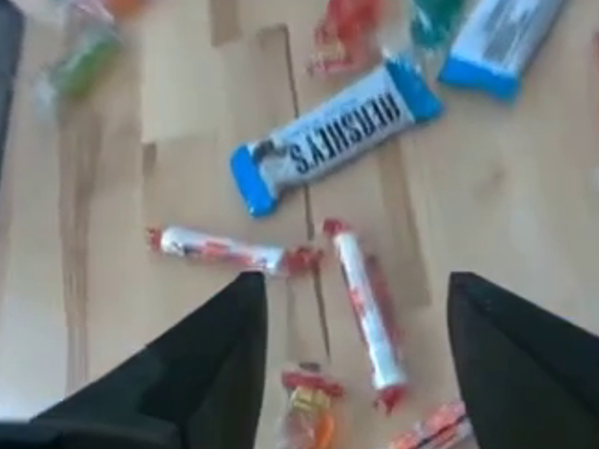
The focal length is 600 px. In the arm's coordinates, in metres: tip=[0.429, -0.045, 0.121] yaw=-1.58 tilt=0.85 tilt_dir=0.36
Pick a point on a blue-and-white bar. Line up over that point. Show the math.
Blue-and-white bar: pixel (337, 139)
Where the gripper would land: (467, 378)
Gap right in the picture ≈ -0.042 m
Gap up in the picture ≈ 0.100 m
Picture right, in the arm's axes = (cos(yaw), sin(yaw)) = (cos(-1.58), sin(-1.58)) = (-0.009, -1.000)
Picture up, in the arm's axes = (-sin(yaw), cos(yaw)) = (1.000, -0.009)
Move = gap right * picture right + gap up * picture up = -0.042 * (-0.009, -1.000) + 0.100 * (1.000, -0.009) = (0.100, 0.041) m
New position = tip + move = (0.429, -0.045) + (0.100, 0.041) = (0.529, -0.004) m
Length of the move = sqrt(0.100^2 + 0.041^2) = 0.108 m
Lined up before moving (within 0.02 m)? 0.108 >= 0.02, so no
